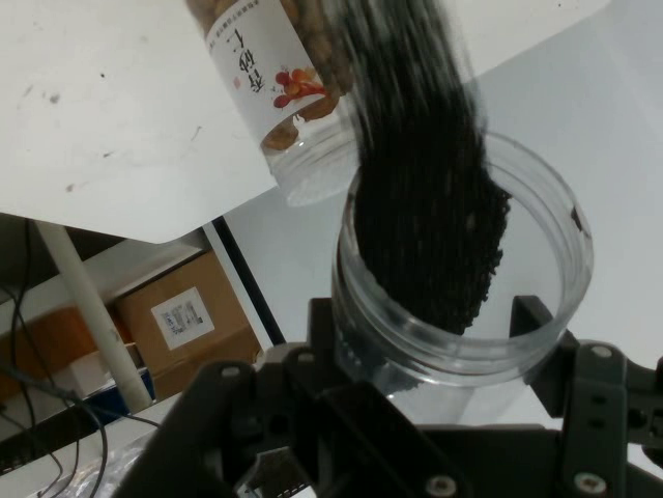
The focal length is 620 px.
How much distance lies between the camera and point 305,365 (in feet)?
0.460

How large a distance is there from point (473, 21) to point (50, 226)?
840 millimetres

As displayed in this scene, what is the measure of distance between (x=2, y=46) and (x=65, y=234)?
88.7 centimetres

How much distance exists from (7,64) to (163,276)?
3.242 feet

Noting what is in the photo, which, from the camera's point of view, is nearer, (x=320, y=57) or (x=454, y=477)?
(x=454, y=477)

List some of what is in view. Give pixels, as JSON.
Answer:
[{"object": "clear jar", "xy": [466, 301]}]

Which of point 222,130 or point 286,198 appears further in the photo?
point 222,130

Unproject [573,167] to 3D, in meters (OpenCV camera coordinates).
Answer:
(0.304, -0.102, 0.796)

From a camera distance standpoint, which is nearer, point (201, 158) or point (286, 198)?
point (286, 198)

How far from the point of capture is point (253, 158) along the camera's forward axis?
61.3cm

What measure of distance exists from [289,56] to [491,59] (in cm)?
47.2

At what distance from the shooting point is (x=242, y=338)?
48.60 inches

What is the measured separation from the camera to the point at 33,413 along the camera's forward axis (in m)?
1.176

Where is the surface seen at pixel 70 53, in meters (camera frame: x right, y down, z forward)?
(-0.133, -0.099, 0.323)

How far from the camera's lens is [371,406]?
0.371 feet

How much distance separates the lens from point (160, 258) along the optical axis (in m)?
1.156

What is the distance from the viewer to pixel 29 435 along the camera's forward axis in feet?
3.691

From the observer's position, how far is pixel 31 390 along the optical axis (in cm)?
118.2
